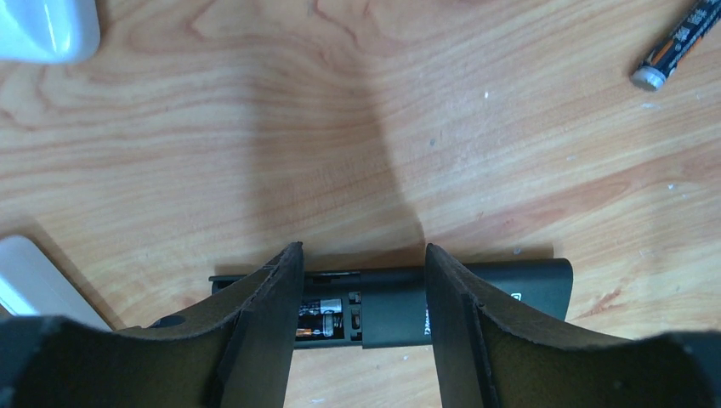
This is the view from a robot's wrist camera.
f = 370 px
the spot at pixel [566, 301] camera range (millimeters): 156
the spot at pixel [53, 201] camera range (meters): 0.136
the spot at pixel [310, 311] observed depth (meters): 0.149
